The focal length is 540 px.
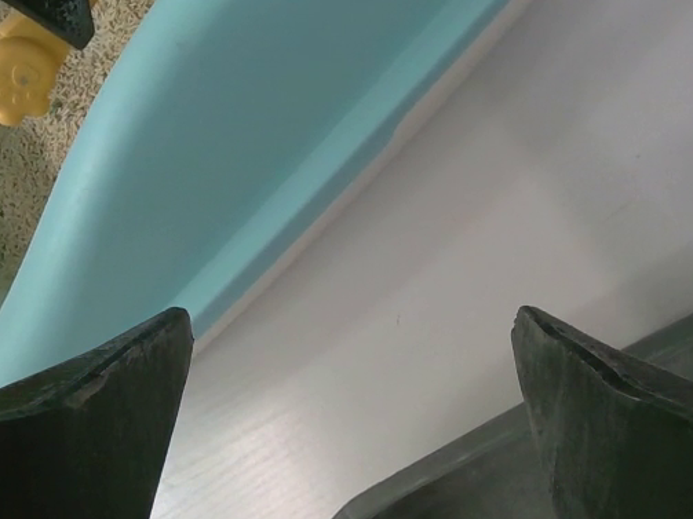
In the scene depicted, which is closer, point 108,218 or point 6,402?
point 6,402

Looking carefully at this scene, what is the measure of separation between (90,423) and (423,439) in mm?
194

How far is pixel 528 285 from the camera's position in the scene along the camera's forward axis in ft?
0.815

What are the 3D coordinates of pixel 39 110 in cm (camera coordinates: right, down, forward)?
(-14.9, -7.2, 26.2)

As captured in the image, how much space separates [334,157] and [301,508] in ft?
0.617

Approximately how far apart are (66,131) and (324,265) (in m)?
0.190

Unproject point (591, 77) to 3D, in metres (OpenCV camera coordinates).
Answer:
(0.114, -0.084, 0.246)

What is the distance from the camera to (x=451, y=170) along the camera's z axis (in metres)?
0.265

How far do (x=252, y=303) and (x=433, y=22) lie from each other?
17.6 centimetres

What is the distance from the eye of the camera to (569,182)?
9.68 inches

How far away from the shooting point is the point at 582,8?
0.819 feet

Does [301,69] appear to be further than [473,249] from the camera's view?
No

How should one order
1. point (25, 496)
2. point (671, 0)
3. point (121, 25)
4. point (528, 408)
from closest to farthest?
point (25, 496) < point (528, 408) < point (671, 0) < point (121, 25)

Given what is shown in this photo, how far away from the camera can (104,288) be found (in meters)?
0.183

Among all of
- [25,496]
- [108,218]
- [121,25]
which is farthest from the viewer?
[121,25]

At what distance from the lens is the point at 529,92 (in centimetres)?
25.5

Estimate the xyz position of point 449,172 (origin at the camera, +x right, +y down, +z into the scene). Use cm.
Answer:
(5.1, -4.3, 26.6)

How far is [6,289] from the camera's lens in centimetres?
36.6

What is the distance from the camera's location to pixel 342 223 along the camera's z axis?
0.283 m

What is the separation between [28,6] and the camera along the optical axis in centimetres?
23.0

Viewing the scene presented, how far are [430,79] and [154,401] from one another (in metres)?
0.133

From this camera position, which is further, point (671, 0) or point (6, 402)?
point (671, 0)

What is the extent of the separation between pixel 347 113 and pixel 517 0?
0.078 metres
